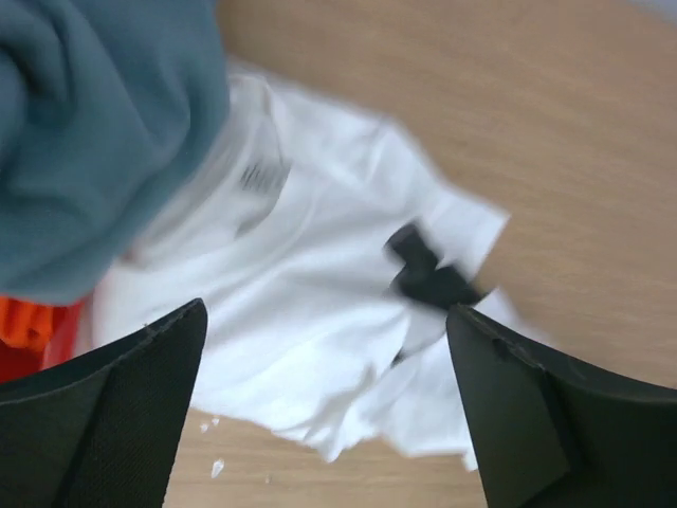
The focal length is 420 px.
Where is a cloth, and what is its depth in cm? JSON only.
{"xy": [336, 314], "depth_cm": 34.9}
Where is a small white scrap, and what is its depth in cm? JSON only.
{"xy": [219, 465], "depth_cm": 35.3}
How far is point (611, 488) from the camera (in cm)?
6.7
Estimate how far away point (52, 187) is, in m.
0.136
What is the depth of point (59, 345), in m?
0.225
